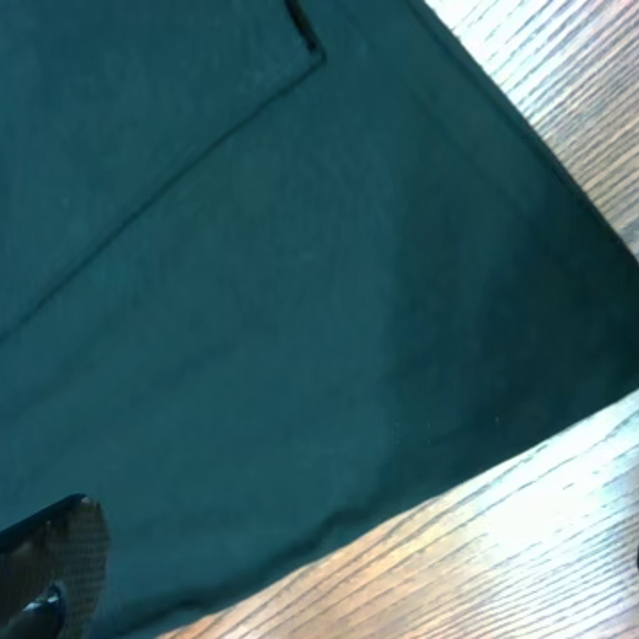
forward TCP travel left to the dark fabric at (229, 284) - 6.3 inches
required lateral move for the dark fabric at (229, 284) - left
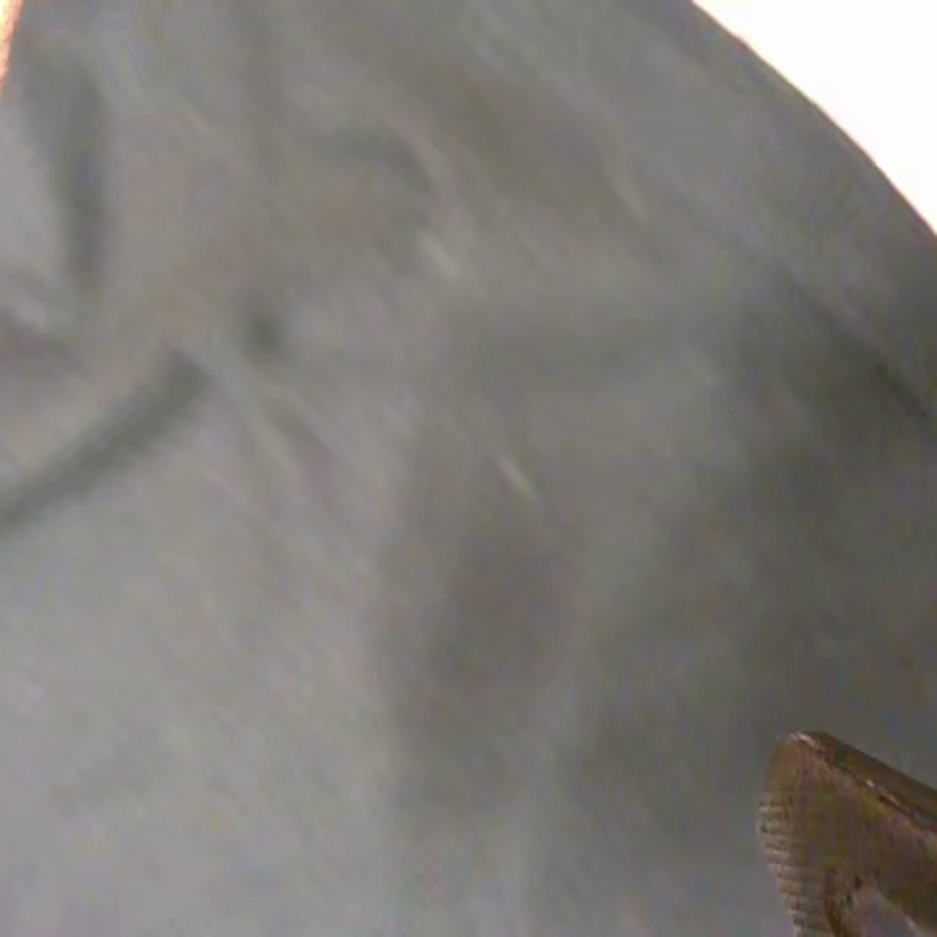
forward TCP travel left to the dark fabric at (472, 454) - 3.6 inches
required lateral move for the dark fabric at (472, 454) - right
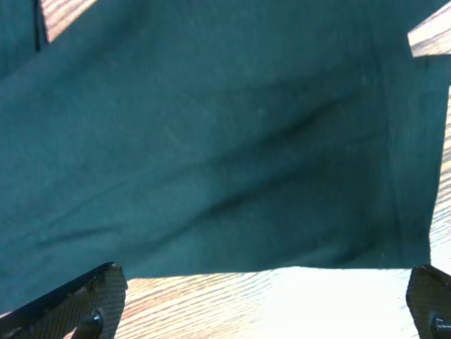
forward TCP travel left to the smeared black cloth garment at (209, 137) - 4.9 inches
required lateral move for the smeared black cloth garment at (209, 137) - left
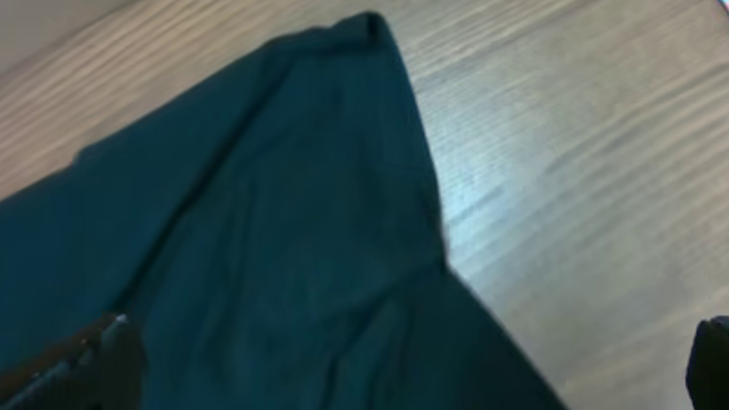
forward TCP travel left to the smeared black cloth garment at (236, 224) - 10.5 inches
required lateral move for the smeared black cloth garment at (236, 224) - left
